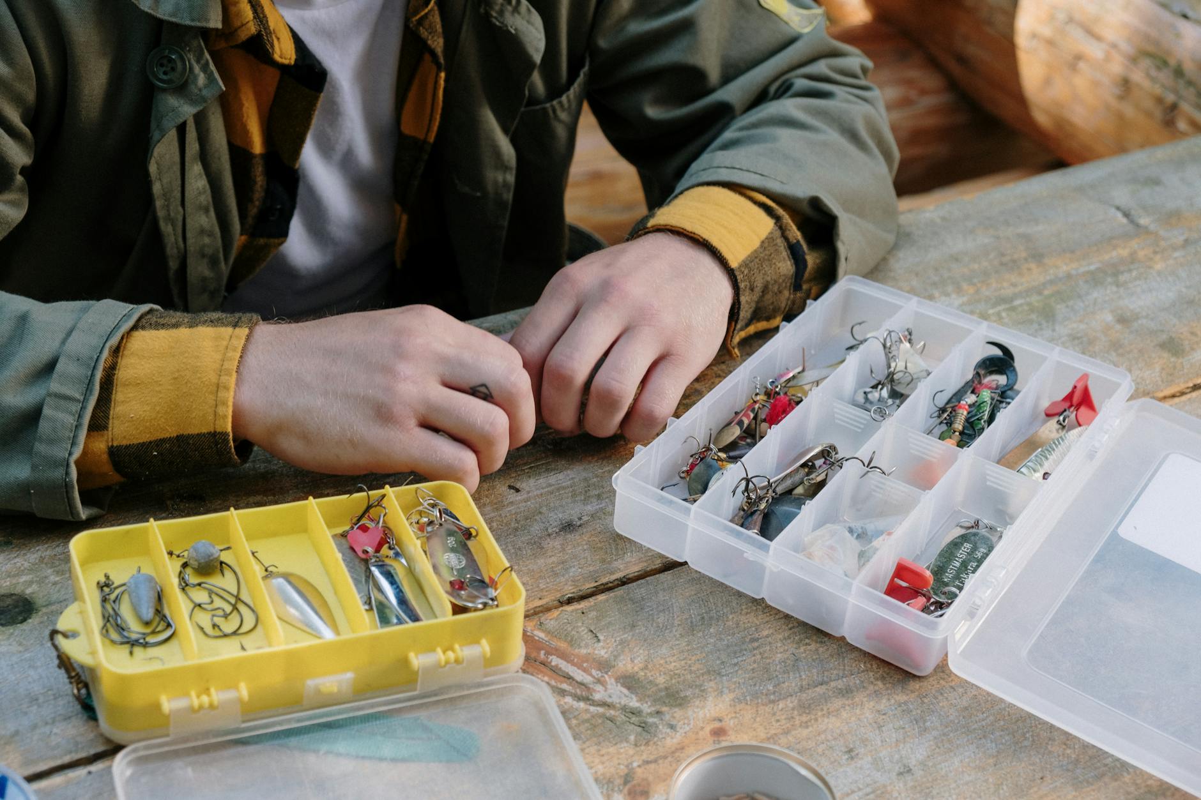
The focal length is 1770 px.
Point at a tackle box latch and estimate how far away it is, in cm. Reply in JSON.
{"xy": [204, 710], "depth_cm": 68.7}
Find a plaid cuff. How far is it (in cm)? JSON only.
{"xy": [750, 253], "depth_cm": 94.9}
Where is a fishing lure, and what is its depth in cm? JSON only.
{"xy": [789, 489], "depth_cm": 84.3}
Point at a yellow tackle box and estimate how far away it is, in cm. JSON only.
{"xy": [312, 679], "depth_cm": 70.3}
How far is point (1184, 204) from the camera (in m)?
1.169
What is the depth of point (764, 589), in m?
0.789
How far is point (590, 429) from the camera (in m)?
0.868
